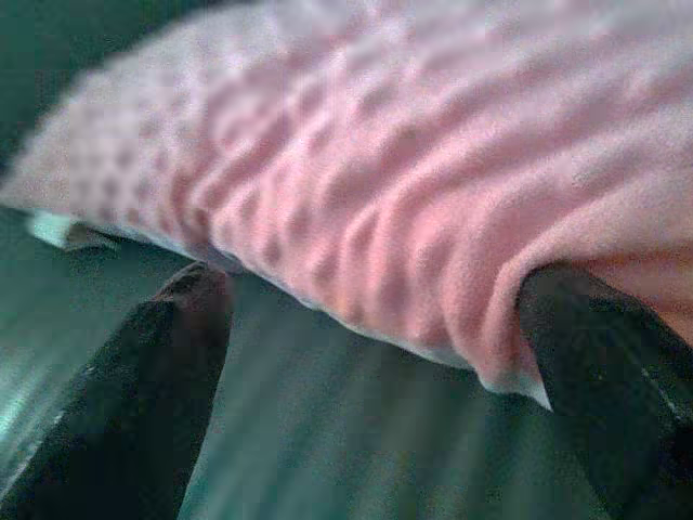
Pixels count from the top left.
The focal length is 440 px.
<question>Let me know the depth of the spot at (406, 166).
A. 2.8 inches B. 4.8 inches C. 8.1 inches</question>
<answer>B</answer>
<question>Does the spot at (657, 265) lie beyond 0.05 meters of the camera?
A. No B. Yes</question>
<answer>B</answer>
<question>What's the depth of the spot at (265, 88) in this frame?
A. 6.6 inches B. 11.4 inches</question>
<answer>A</answer>
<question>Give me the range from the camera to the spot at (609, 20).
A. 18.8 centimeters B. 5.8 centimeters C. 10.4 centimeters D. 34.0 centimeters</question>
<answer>C</answer>
